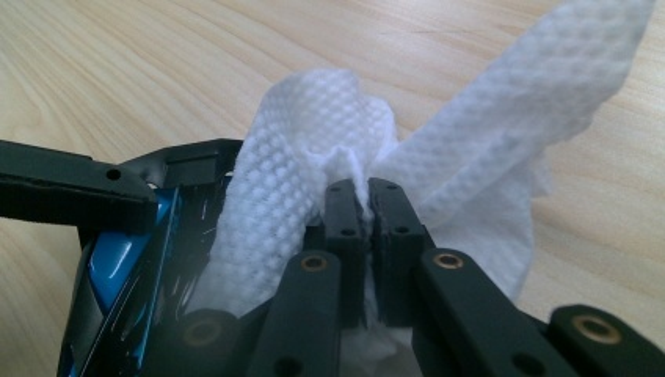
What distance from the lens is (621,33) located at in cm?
6.0

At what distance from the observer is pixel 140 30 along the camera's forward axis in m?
0.193

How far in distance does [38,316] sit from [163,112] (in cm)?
9.3

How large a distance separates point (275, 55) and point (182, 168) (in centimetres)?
8.8

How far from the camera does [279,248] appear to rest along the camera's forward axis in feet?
0.233

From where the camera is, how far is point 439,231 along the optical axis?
0.087m

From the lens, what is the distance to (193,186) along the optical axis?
9.7 centimetres

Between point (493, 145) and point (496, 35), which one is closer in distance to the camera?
point (493, 145)

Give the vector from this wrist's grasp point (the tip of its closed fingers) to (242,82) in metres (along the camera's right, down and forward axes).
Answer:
(-0.051, -0.056, 0.047)

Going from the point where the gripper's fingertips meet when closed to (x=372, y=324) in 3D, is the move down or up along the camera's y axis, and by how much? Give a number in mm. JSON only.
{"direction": "down", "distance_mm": 23}

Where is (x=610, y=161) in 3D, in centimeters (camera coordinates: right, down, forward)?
(9.3, -0.9, 11.3)

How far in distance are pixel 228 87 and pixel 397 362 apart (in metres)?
0.135

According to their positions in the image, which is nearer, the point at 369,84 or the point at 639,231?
the point at 639,231

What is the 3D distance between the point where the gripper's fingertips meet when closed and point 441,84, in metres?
0.067

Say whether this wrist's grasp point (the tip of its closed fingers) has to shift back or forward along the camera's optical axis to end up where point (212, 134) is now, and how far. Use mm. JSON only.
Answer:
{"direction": "forward", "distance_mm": 34}

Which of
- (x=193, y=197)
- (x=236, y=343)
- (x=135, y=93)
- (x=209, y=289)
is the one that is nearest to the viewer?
(x=236, y=343)

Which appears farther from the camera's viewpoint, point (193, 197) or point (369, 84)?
point (369, 84)

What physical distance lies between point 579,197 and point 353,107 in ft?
0.259

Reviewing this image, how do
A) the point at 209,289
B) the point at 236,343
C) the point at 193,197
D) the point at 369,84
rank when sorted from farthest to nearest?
the point at 369,84, the point at 193,197, the point at 209,289, the point at 236,343

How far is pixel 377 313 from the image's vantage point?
0.071m

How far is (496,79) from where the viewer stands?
71 mm

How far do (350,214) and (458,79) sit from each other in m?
0.097

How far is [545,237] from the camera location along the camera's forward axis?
0.342ft

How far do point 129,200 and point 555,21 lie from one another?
9.5 cm

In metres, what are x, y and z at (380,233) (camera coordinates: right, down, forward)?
(0.009, 0.009, 0.067)

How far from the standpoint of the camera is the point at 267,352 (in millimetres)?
42

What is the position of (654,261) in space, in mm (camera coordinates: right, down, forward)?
(92, 21, 97)
